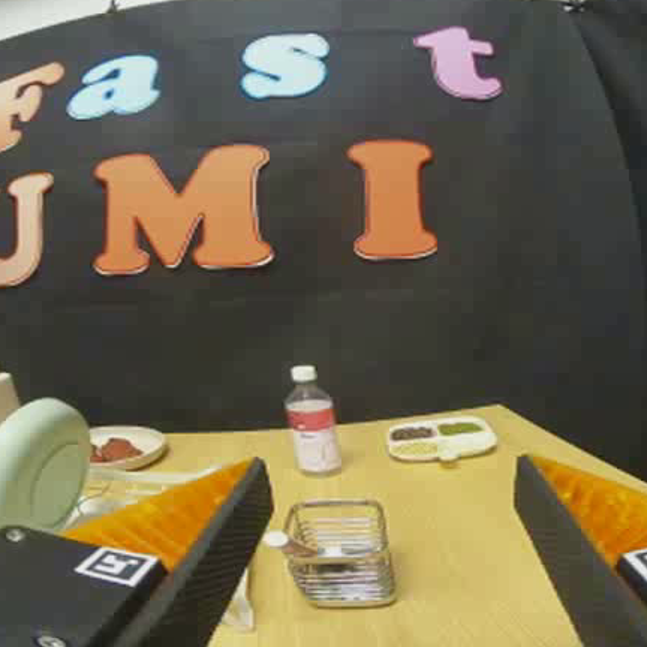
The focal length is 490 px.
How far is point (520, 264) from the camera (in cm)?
88.6
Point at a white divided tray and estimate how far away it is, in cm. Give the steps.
Position in the image: (442, 447)
Edges: (385, 443), (496, 435)
Size in pixels = sqrt((496 - 385)^2 + (443 - 435)^2) = 111 px
True size: about 17.0 cm
Distance = focal length * true size / size in pixels = 490 * 17.0 / 111 = 75.0 cm
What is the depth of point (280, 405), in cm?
83.1
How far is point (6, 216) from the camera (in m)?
0.777
